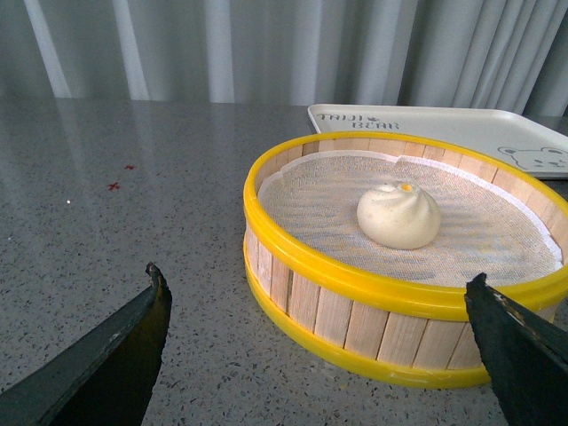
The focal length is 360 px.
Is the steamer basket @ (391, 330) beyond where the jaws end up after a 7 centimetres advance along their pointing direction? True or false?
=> False
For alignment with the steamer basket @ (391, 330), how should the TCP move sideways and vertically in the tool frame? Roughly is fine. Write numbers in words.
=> Four centimetres to the right and seven centimetres down
